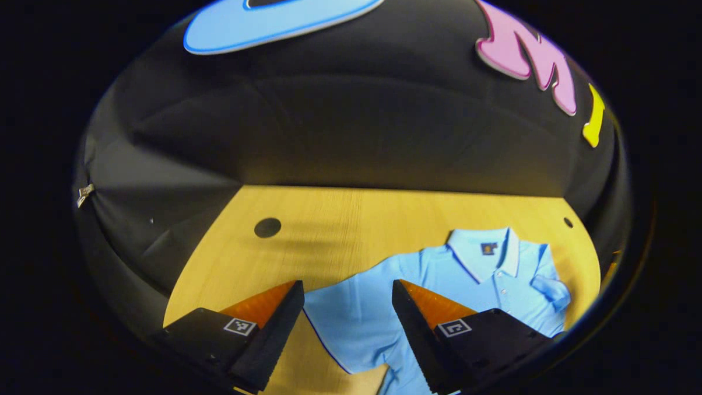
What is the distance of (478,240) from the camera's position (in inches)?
10.96

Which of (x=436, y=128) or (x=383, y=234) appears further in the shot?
(x=383, y=234)

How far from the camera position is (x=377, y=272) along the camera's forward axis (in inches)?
9.62

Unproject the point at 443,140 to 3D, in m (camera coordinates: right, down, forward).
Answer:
(0.146, -0.102, 0.257)

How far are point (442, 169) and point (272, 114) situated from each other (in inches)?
12.18

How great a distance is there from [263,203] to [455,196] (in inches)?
17.28

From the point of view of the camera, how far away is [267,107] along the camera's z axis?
0.210 meters

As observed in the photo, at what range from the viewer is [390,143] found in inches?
10.70

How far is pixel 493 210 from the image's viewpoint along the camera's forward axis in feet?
1.142

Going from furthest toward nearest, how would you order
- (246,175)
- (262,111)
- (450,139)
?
(246,175)
(450,139)
(262,111)

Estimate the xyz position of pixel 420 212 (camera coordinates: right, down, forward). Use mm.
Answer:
(140, 33, 355)

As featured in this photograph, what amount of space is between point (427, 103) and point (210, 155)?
38.6cm

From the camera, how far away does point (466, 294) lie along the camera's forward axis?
19.5 centimetres

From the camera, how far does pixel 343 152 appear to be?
296 mm

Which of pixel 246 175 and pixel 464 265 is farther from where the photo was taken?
pixel 246 175

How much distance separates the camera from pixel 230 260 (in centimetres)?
25.1

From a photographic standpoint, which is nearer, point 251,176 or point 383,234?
point 383,234

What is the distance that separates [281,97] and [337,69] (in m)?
0.084

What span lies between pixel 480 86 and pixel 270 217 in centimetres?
43.9

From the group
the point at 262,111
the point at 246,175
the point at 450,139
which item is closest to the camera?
the point at 262,111

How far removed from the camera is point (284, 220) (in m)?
0.336

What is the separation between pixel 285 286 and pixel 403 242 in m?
0.218

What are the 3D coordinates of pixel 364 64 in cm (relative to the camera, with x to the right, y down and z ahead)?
(1.5, -17.5, 16.3)
